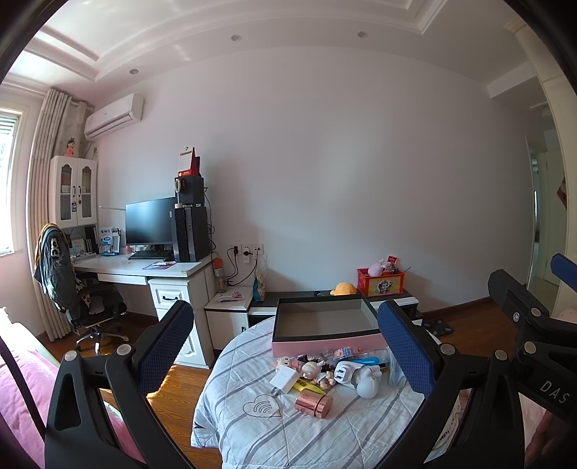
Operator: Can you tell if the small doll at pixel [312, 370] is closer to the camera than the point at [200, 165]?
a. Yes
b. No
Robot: a
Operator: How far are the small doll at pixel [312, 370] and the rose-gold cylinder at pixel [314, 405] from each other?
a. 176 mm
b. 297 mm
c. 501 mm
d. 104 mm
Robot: d
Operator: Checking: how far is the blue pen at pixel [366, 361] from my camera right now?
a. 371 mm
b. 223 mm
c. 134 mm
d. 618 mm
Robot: a
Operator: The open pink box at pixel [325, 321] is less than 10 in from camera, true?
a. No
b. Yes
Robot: a
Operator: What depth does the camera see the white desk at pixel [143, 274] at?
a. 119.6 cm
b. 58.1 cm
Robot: a
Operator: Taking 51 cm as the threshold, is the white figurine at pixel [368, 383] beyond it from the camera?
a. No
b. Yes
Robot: a
